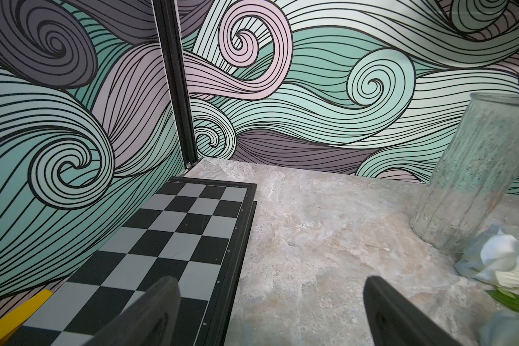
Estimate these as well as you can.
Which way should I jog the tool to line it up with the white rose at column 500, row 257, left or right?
Confirmed: right.

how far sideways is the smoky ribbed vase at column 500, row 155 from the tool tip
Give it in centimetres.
Should be 26.6 centimetres to the right.

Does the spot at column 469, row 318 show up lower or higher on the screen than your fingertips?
In the picture, the spot at column 469, row 318 appears lower than the fingertips.

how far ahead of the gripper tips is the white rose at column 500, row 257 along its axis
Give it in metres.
Estimated 0.091 metres.

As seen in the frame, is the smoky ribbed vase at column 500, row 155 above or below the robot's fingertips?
The smoky ribbed vase at column 500, row 155 appears above the robot's fingertips in the frame.

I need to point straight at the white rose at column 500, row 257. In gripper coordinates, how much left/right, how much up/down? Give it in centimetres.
Move the gripper 25.6 centimetres to the right and 8.4 centimetres down.

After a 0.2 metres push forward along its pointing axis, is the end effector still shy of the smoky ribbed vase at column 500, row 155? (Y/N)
N.

